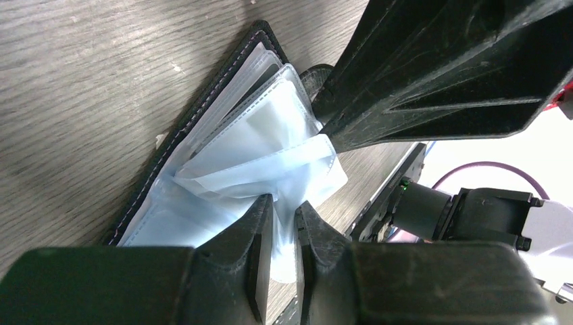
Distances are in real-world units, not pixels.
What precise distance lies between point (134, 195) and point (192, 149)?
2.7cm

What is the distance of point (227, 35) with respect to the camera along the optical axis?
11.6cm

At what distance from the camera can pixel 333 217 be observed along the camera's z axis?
262mm

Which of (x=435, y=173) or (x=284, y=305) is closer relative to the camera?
(x=284, y=305)

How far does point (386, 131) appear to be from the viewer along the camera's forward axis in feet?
0.405

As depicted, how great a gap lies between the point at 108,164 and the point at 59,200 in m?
0.017

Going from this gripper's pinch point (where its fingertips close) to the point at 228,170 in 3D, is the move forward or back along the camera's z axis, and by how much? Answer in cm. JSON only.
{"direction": "back", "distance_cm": 3.1}

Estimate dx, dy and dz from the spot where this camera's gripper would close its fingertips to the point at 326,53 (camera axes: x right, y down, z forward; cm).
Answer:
(2.6, -8.3, 2.3)

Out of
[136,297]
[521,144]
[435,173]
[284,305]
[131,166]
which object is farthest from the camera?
[521,144]

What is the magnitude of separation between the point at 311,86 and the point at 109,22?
3.90 inches

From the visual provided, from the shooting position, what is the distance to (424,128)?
0.413ft

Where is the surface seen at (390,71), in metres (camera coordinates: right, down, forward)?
(0.034, -0.031, 0.096)

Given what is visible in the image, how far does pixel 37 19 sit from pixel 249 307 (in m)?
0.088

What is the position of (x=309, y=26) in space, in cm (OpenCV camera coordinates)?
(1.2, -7.2, 15.2)

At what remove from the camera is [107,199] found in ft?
0.329

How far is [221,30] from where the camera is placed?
11.3cm

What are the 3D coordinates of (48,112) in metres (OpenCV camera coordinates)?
(-0.066, -0.014, 0.080)

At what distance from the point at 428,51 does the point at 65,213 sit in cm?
12.1

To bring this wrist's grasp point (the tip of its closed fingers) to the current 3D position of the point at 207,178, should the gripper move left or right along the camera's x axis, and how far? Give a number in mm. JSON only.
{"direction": "left", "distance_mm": 29}

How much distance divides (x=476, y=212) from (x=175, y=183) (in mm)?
311

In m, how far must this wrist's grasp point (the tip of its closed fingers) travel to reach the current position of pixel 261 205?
0.029

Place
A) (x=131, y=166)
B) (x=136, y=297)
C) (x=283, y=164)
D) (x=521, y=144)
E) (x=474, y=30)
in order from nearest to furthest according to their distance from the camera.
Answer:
(x=136, y=297) < (x=474, y=30) < (x=131, y=166) < (x=283, y=164) < (x=521, y=144)

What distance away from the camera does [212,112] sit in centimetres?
11.6

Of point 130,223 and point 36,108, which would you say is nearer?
point 36,108

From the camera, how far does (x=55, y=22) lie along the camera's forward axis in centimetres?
7.5

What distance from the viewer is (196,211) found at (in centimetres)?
12.7

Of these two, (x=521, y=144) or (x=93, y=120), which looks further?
(x=521, y=144)
